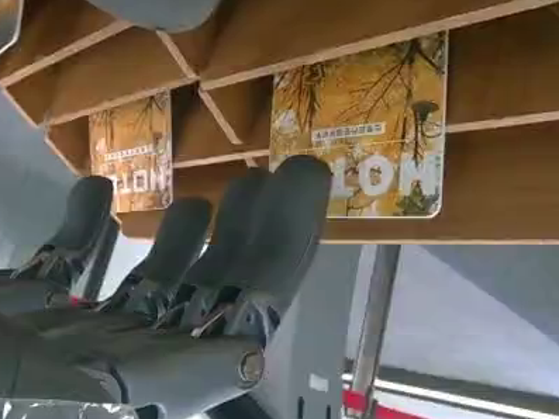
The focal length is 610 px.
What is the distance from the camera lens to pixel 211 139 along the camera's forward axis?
204mm

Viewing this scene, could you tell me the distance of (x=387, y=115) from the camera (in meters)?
0.157

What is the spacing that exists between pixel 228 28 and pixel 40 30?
0.266 ft

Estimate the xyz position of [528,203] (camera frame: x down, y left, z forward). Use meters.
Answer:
(-0.002, -0.060, 0.157)

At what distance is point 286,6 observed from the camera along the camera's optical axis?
6.54 inches

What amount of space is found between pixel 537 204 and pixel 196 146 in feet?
0.353

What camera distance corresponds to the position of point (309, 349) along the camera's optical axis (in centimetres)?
135.4

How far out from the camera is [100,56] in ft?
0.743

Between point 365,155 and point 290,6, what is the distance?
0.045 metres

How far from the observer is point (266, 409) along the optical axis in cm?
129.2

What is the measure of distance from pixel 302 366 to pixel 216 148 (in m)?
1.187

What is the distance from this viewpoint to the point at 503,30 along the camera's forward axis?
14.8 centimetres

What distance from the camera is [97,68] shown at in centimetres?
22.6

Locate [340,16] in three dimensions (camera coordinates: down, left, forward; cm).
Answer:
(-4.7, -1.4, 15.0)

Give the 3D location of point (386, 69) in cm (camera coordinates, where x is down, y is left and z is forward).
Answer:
(-3.6, -2.7, 16.0)

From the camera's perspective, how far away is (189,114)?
21.8 cm

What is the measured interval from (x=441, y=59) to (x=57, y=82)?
0.532ft
